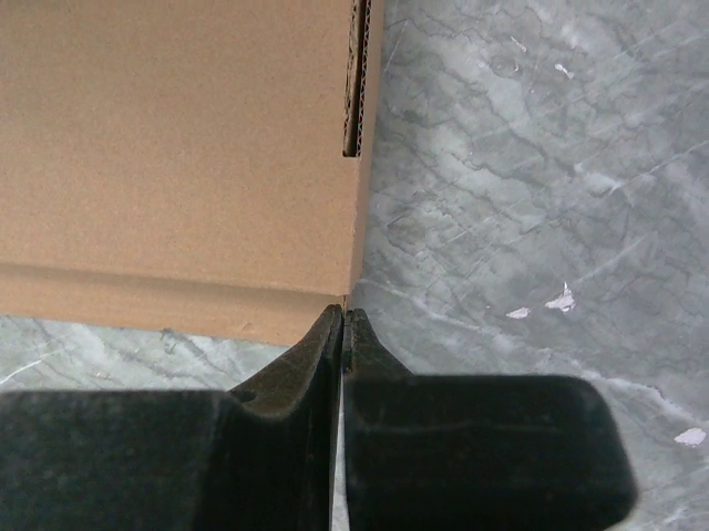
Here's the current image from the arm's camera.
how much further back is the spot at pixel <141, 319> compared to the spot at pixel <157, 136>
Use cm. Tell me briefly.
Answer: The spot at pixel <141, 319> sits 3.5 centimetres further back.
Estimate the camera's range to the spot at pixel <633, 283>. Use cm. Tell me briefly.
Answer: I'd say 15.5 centimetres.
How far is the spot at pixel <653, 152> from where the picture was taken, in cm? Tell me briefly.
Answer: I'd estimate 14.4 centimetres.
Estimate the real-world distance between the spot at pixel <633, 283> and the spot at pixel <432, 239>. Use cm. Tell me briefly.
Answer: Approximately 7.4 centimetres.
